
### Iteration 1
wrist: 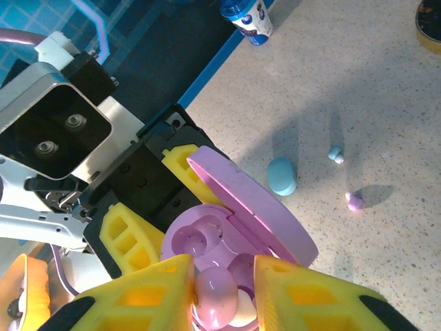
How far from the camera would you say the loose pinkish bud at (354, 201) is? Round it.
roughly 34 cm

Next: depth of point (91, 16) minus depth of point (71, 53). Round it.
roughly 42 cm

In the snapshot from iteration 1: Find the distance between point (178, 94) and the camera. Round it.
roughly 74 cm


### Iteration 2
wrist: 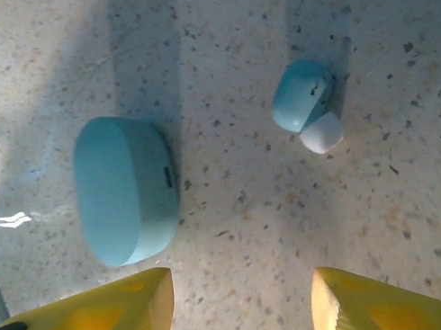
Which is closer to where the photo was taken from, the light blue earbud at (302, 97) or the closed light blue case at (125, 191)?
the light blue earbud

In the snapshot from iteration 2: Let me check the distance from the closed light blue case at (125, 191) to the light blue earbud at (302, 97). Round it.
roughly 7 cm


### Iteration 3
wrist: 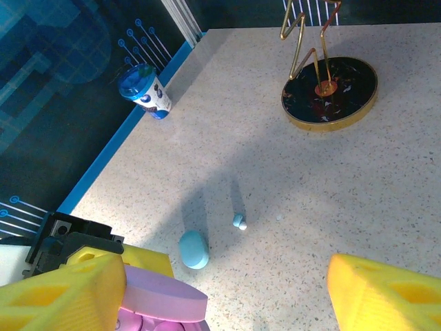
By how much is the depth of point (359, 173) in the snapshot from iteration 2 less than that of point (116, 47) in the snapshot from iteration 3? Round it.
58 cm

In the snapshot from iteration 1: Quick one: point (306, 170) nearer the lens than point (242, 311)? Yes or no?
no


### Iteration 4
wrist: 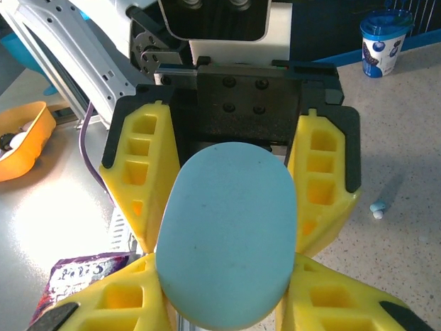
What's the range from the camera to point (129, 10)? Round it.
roughly 24 cm

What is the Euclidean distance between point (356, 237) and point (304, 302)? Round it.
roughly 35 cm


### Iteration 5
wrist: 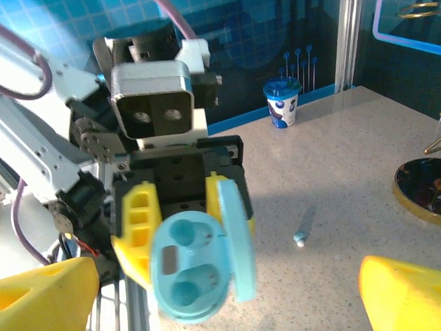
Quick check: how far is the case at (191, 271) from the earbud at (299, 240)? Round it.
roughly 34 cm


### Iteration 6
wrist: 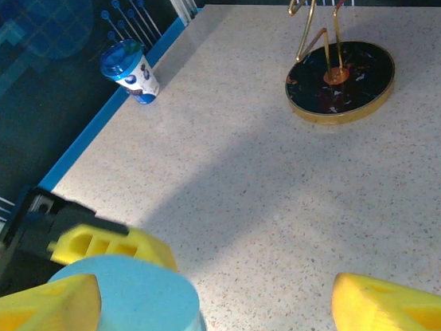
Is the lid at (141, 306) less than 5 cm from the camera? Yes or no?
no

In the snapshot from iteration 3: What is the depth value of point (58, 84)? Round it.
roughly 61 cm

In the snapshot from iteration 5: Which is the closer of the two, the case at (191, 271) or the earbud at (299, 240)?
the case

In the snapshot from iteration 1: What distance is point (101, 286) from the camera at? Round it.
roughly 7 cm

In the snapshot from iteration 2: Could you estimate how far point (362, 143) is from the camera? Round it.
roughly 10 cm

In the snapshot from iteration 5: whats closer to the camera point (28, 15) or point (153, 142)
point (153, 142)

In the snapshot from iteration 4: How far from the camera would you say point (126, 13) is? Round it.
roughly 24 cm

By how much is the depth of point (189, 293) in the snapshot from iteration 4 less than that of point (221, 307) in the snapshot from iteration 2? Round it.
6 cm

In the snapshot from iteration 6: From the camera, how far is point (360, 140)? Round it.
roughly 43 cm

